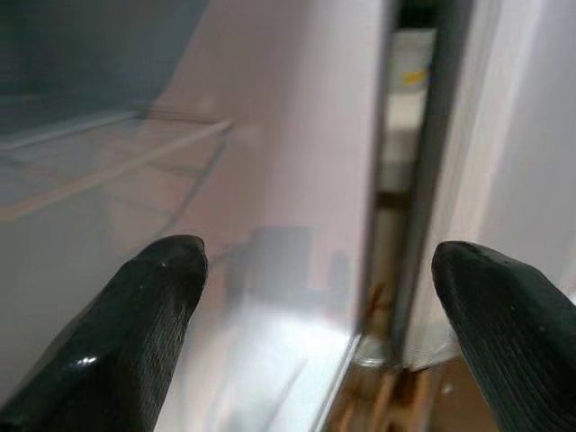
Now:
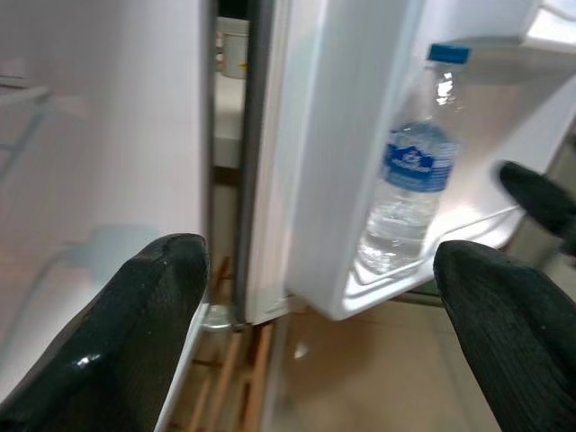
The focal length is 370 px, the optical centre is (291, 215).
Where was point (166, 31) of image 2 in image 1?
[341, 55]
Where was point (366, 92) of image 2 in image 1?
out of view
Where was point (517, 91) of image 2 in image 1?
out of view
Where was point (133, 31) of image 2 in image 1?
[308, 59]
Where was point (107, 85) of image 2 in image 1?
[281, 114]
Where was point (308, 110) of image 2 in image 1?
[499, 126]
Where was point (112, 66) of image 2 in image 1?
[286, 95]
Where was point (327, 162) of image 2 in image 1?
[522, 188]
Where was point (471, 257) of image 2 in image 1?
on the gripper
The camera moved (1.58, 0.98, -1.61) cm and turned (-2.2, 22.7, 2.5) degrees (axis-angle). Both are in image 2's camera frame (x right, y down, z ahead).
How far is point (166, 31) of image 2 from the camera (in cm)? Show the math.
Same point in image 1: (341, 55)
Lens distortion: small
Without the rotation = (341, 55) rotated by (2.2, -22.7, -2.5) degrees = (184, 34)
Parallax in x = 184 - 166 = 18 px
Pixels from centre = 184 - 291 = -107 px
Depth = (focal length × move right - pixels from centre × move ahead) / parallax = (370 × 1.58 - (-107) × (-1.61)) / 18 = (584.6 - 172.27) / 18 = 412.33 / 18 = 22.9 cm
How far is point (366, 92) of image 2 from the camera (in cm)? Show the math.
Same point in image 1: out of view, so can't triangulate
Depth by eye ≈ 23.3 cm
